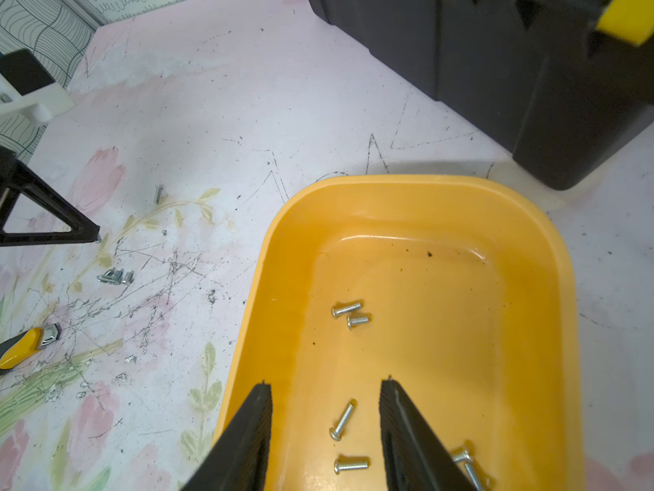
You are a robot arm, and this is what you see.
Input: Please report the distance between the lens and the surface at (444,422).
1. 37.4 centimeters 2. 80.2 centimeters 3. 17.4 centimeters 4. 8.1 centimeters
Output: 3
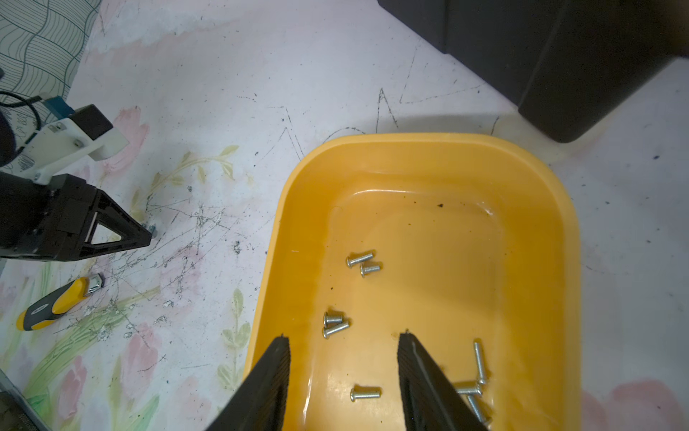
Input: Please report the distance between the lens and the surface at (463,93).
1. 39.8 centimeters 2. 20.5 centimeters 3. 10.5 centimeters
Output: 2
